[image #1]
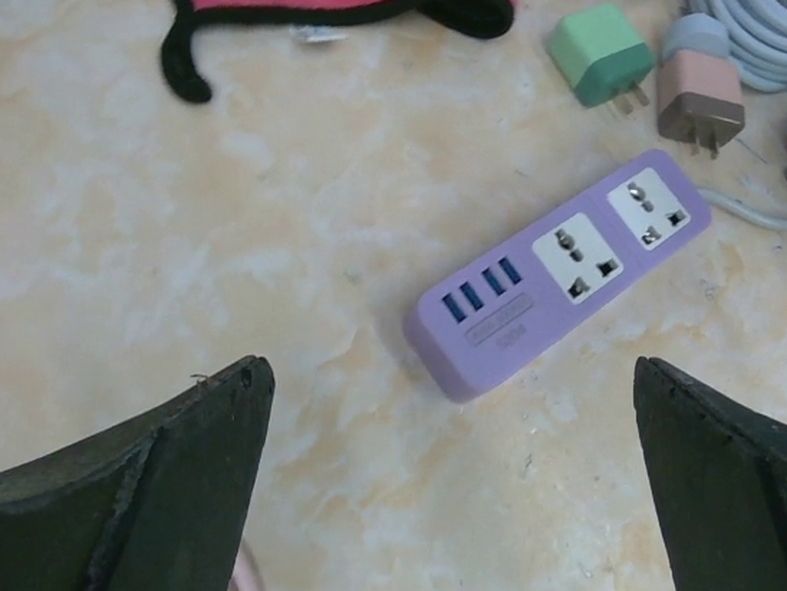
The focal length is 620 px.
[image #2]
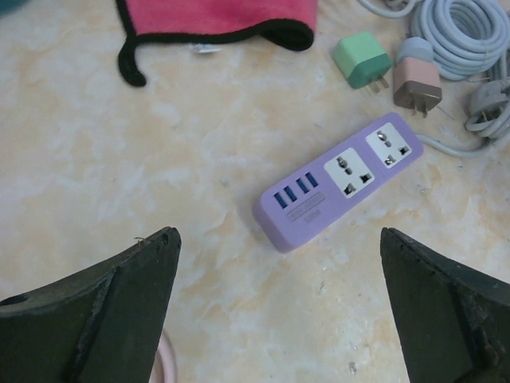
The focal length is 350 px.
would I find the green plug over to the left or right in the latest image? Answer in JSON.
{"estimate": "right"}
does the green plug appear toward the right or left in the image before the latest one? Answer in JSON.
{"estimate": "right"}
